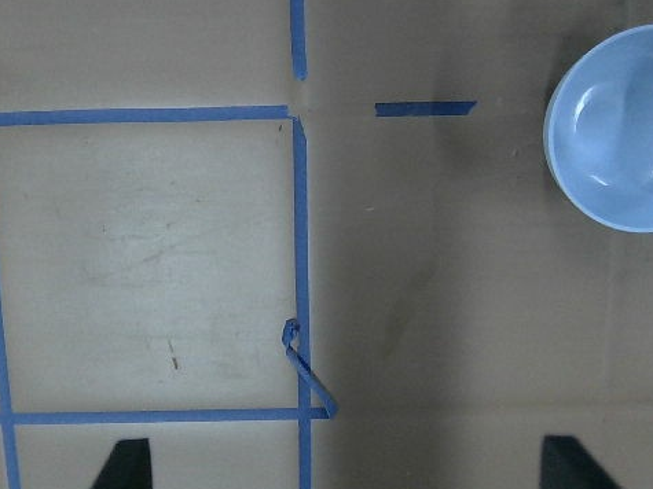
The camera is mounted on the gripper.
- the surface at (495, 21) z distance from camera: 17.9 inches
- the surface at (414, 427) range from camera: 20.6 inches
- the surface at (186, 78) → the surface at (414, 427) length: 12.8 inches
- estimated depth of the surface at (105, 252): 19.0 inches
